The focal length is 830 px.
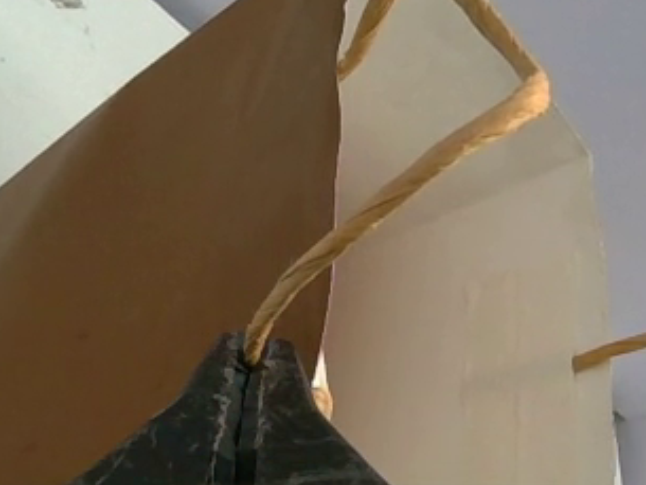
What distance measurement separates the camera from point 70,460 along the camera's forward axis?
0.600ft

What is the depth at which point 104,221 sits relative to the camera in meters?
0.238

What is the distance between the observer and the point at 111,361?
193 mm

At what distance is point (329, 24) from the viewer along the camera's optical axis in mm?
200

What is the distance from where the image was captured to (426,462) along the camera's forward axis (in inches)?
10.63

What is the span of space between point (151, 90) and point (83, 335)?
9.2cm

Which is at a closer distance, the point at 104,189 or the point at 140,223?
the point at 140,223

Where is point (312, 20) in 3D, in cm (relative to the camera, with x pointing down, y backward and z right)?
(-5.5, -20.7, -0.3)

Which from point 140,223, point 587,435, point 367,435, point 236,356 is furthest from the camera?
point 367,435

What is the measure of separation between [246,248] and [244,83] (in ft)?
0.201

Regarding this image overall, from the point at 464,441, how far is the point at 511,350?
1.32 inches

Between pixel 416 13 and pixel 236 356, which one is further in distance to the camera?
pixel 416 13

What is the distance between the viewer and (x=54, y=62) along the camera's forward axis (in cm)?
47.6

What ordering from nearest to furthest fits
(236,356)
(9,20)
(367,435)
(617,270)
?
(236,356), (367,435), (9,20), (617,270)

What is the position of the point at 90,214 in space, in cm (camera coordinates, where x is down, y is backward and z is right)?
(-0.8, -24.9, -7.0)

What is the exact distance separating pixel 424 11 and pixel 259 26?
2.02 inches

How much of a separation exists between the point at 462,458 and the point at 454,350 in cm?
3.9

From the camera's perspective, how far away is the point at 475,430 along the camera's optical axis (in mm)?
266

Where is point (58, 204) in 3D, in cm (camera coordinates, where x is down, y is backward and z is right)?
(-1.3, -27.5, -8.9)

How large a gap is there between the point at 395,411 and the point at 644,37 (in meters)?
0.401

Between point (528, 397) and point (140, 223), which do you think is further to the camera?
point (528, 397)

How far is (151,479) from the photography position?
82mm

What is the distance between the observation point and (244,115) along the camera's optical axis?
208 millimetres
